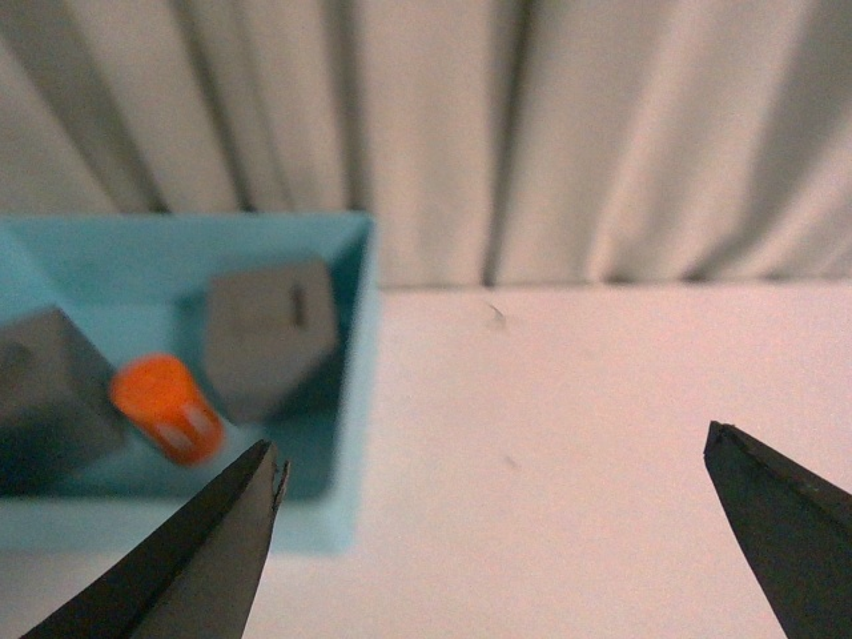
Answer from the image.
Fingertips to the orange cylinder: how far?
Answer:
Roughly 29.8 centimetres.
